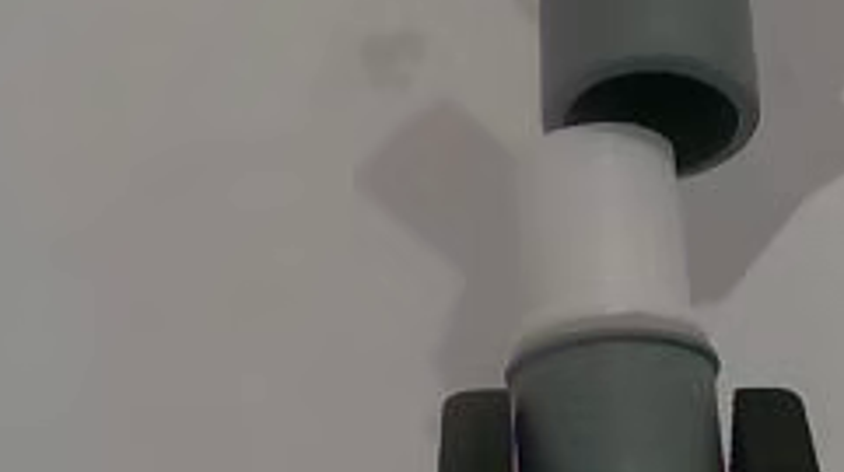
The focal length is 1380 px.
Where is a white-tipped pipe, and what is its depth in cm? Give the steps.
Position in the image: (597, 190)
Endpoints: (521, 243), (681, 225)
Apparent span = √((681 − 521)² + (243 − 225)²) = 161 px
Real span ≈ 2.1 cm
Depth = focal length × real span ÷ apparent span = 1380 × 2.1 ÷ 161 = 18.0 cm
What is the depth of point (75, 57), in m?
0.37
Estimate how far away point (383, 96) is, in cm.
33.7
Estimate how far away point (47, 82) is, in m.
0.37
